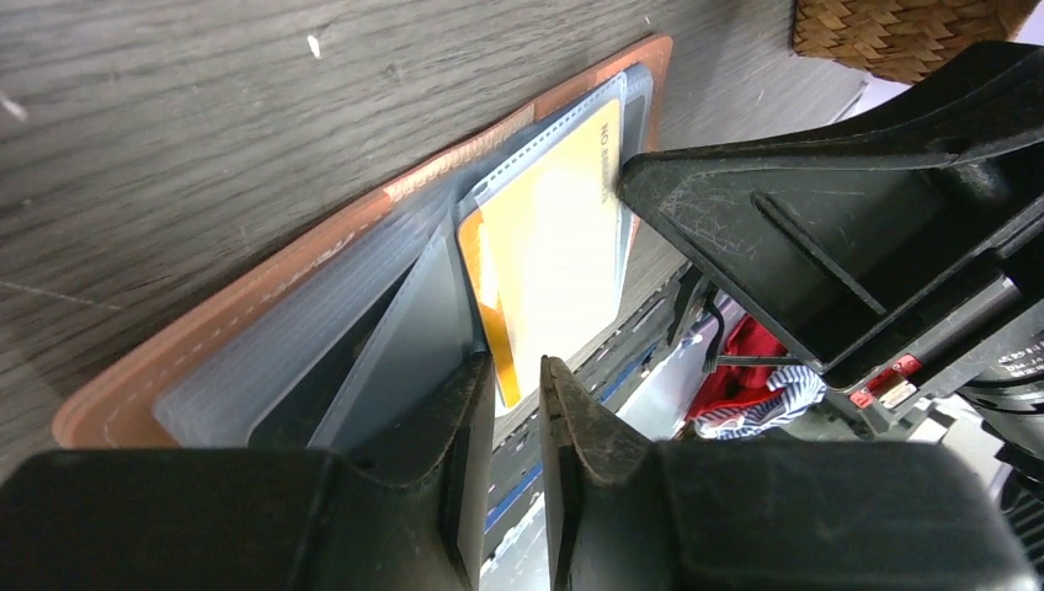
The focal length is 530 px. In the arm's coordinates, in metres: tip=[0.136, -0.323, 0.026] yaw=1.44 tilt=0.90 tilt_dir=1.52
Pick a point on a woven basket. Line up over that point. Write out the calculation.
Woven basket: at (893, 37)
Spot straight below the gripper: (476, 339)
Gap right in the picture ≈ 0.194 m
Gap up in the picture ≈ 0.041 m
Picture right, in the arm's axes = (cos(yaw), sin(yaw)) = (cos(1.44), sin(1.44)) = (0.130, 0.991)
Picture up, in the arm's axes = (-sin(yaw), cos(yaw)) = (-0.991, 0.130)
Move = gap right · picture right + gap up · picture up = 0.194 · (0.130, 0.991) + 0.041 · (-0.991, 0.130) = (-0.015, 0.198) m
Target = tip + move = (0.136, -0.323) + (-0.015, 0.198) = (0.121, -0.125) m
Distance to move = √((-0.015)² + 0.198²) = 0.199 m
Lined up to begin with (within 0.02 m)? 0.199 ≥ 0.02, so no
